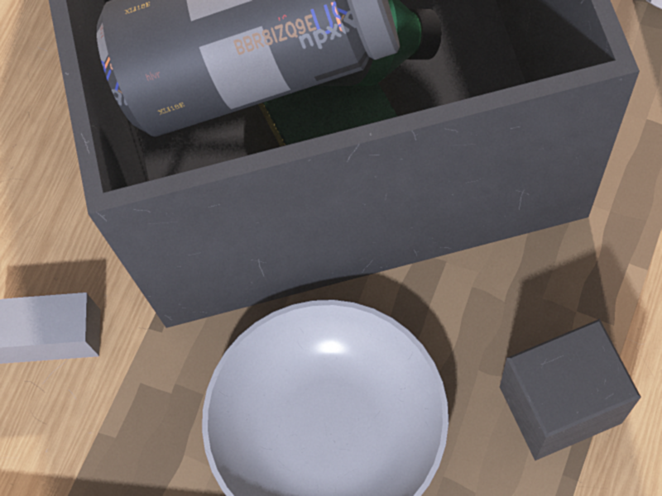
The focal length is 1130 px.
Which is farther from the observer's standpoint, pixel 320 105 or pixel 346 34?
pixel 320 105

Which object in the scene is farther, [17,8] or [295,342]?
[17,8]

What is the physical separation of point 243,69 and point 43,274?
0.23 m

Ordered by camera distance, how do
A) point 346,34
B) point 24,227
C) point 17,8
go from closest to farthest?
point 346,34 < point 24,227 < point 17,8

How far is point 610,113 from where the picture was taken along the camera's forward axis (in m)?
0.55

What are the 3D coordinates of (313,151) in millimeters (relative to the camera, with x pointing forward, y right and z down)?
(516, -8, -44)

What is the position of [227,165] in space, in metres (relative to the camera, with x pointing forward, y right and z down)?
(0.516, -0.047, -0.038)

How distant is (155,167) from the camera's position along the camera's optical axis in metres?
0.71

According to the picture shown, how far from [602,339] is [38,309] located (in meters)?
0.31

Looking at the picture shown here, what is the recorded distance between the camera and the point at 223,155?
2.317 ft

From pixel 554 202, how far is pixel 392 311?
0.369ft

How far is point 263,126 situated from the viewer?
71.2 cm

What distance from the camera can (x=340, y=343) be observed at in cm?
64.8

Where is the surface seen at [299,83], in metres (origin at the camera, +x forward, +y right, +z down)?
(0.545, -0.015, -0.079)

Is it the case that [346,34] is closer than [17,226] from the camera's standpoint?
Yes

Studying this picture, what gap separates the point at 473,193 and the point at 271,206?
0.12 meters

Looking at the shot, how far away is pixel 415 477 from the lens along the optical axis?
60.7 cm

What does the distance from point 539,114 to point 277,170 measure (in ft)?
0.42

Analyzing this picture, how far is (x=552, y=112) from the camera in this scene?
53.5 cm

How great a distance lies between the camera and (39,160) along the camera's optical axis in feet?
2.36

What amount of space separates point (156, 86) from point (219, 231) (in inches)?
3.11

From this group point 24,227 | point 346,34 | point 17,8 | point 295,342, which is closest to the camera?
point 346,34

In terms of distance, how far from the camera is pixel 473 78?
0.71 metres
